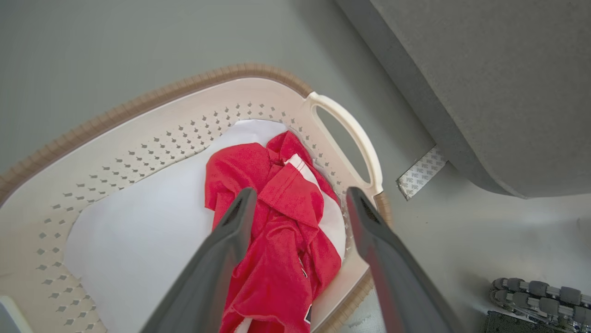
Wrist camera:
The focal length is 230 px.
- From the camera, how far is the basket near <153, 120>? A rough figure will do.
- 0.20 metres
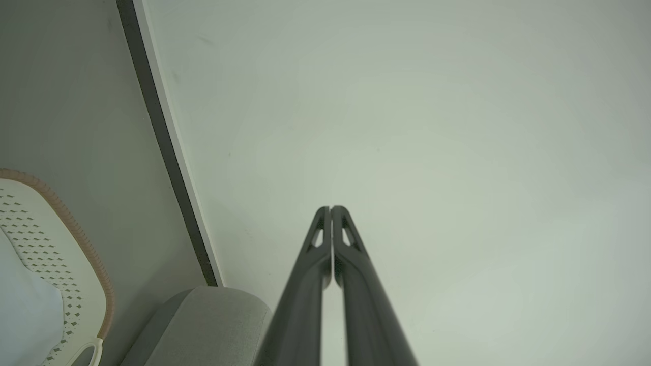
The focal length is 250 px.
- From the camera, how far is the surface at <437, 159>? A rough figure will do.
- 0.68 metres
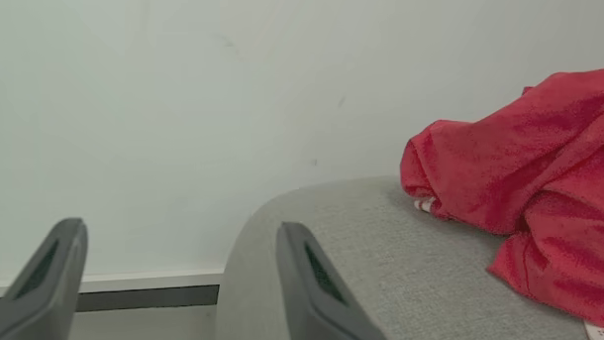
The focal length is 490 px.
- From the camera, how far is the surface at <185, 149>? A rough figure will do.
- 0.68 metres
